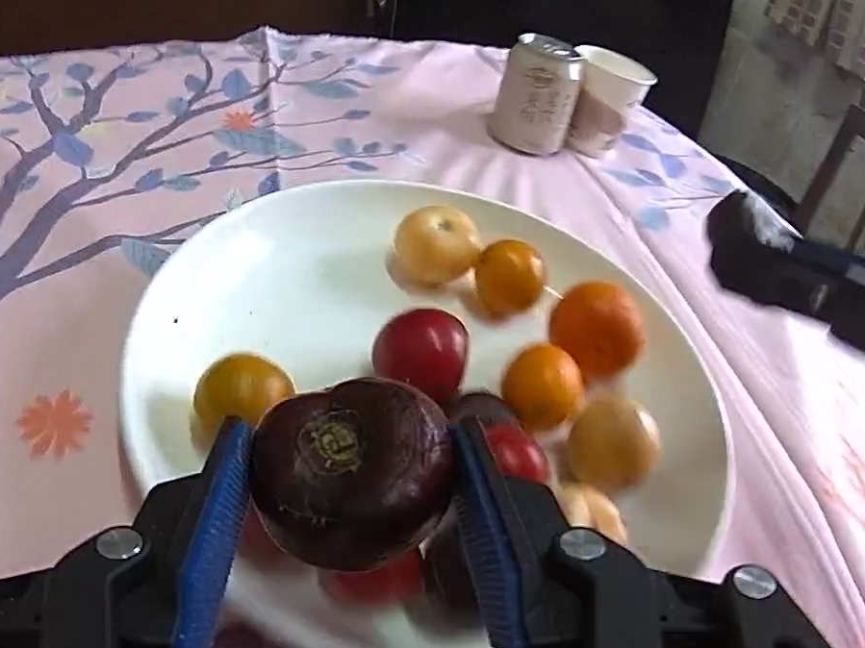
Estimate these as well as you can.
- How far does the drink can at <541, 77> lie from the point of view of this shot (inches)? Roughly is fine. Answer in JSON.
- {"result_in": 17}
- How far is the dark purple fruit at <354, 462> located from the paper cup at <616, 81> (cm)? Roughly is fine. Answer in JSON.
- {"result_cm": 44}
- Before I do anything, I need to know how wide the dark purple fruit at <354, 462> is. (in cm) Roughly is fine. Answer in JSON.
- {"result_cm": 4}
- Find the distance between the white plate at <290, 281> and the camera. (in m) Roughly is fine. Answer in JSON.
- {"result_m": 0.29}
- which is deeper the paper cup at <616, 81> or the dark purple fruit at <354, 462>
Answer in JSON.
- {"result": "paper cup"}
